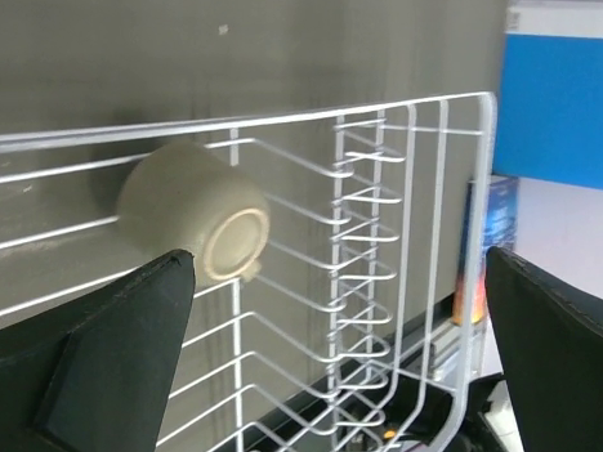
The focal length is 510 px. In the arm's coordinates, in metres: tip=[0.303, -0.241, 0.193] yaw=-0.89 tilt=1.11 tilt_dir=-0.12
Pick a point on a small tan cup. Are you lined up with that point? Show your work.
Small tan cup: pixel (179, 214)
Going straight down, the gripper lands at: (55, 195)
Error right in the picture ≈ 0.023 m
Error up in the picture ≈ -0.005 m
Picture right, in the arm's axes = (cos(yaw), sin(yaw)) = (cos(-0.89), sin(-0.89)) = (0.629, -0.777)
Picture up, in the arm's axes = (-sin(yaw), cos(yaw)) = (0.777, 0.629)
Move = error right × picture right + error up × picture up = 0.023 × (0.629, -0.777) + (-0.005) × (0.777, 0.629) = (0.011, -0.021) m
Goal = tip + move = (0.303, -0.241) + (0.011, -0.021) = (0.314, -0.262) m
Distance to move = √(0.011² + (-0.021)²) = 0.024 m
Lined up (within 0.02 m)? 0.024 ≥ 0.02, so no
